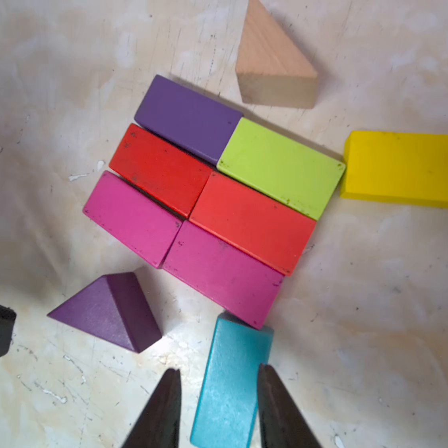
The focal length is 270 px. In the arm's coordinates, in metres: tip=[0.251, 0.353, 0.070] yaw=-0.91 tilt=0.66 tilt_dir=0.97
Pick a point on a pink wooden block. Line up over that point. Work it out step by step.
Pink wooden block: pixel (122, 211)
Spot straight below the gripper: (237, 350)
Gap right in the image ~ -0.069 m
Gap up in the image ~ 0.070 m
Image right, in the arm's axes = (cos(yaw), sin(yaw)) = (cos(-0.91), sin(-0.91)) = (0.614, -0.790)
Image up, in the arm's axes = (-sin(yaw), cos(yaw)) = (0.790, 0.614)
Move = gap right * image right + gap up * image up = -0.069 * (0.614, -0.790) + 0.070 * (0.790, 0.614) = (0.013, 0.097) m
Target = tip + move = (0.251, 0.353) + (0.013, 0.097) = (0.264, 0.450) m
Length of the move = sqrt(0.013**2 + 0.097**2) = 0.098 m
Lined up before the move (within 0.02 m)? 0.098 >= 0.02, so no
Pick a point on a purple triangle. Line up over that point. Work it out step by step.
Purple triangle: pixel (109, 310)
Spot straight below the gripper: (237, 350)
Gap right in the image ~ -0.064 m
Gap up in the image ~ 0.018 m
Image right, in the arm's axes = (cos(yaw), sin(yaw)) = (cos(-0.91), sin(-0.91)) = (0.614, -0.790)
Image up, in the arm's axes = (-sin(yaw), cos(yaw)) = (0.790, 0.614)
Move = gap right * image right + gap up * image up = -0.064 * (0.614, -0.790) + 0.018 * (0.790, 0.614) = (-0.025, 0.062) m
Target = tip + move = (0.251, 0.353) + (-0.025, 0.062) = (0.226, 0.415) m
Length of the move = sqrt((-0.025)**2 + 0.062**2) = 0.067 m
Lined up before the move (within 0.02 m)? 0.067 >= 0.02, so no
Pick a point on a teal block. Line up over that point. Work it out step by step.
Teal block: pixel (225, 414)
Spot straight below the gripper: (237, 350)
Gap right in the image ~ -0.006 m
Gap up in the image ~ -0.029 m
Image right, in the arm's axes = (cos(yaw), sin(yaw)) = (cos(-0.91), sin(-0.91)) = (0.614, -0.790)
Image up, in the arm's axes = (-sin(yaw), cos(yaw)) = (0.790, 0.614)
Move = gap right * image right + gap up * image up = -0.006 * (0.614, -0.790) + (-0.029) * (0.790, 0.614) = (-0.027, -0.013) m
Target = tip + move = (0.251, 0.353) + (-0.027, -0.013) = (0.224, 0.340) m
Length of the move = sqrt((-0.027)**2 + (-0.013)**2) = 0.030 m
Lined up before the move (within 0.02 m)? 0.030 >= 0.02, so no
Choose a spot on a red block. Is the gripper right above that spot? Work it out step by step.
Red block: pixel (167, 173)
Spot straight below the gripper: (237, 350)
Gap right in the image ~ -0.040 m
Gap up in the image ~ 0.090 m
Image right, in the arm's axes = (cos(yaw), sin(yaw)) = (cos(-0.91), sin(-0.91)) = (0.614, -0.790)
Image up, in the arm's axes = (-sin(yaw), cos(yaw)) = (0.790, 0.614)
Move = gap right * image right + gap up * image up = -0.040 * (0.614, -0.790) + 0.090 * (0.790, 0.614) = (0.047, 0.087) m
Target = tip + move = (0.251, 0.353) + (0.047, 0.087) = (0.298, 0.440) m
Length of the move = sqrt(0.047**2 + 0.087**2) = 0.099 m
Lined up (within 0.02 m)? 0.099 >= 0.02, so no
